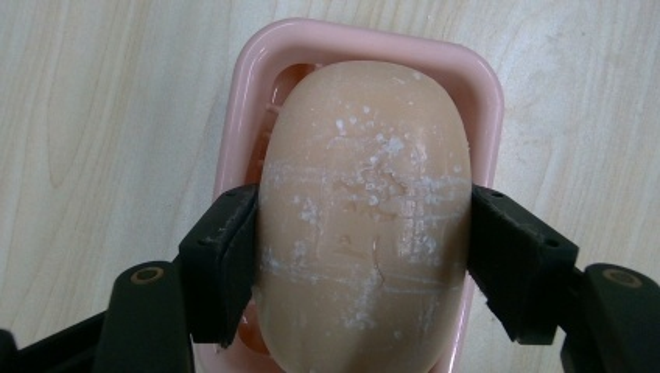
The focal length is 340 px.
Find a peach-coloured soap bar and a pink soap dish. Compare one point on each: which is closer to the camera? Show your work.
Peach-coloured soap bar: at (368, 182), depth ≈ 7.6 cm
Pink soap dish: at (296, 45), depth ≈ 10.7 cm
Depths: 7.6 < 10.7
Closer to the camera: peach-coloured soap bar
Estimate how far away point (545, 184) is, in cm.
13.7
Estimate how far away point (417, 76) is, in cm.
8.4
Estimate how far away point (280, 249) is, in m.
0.08
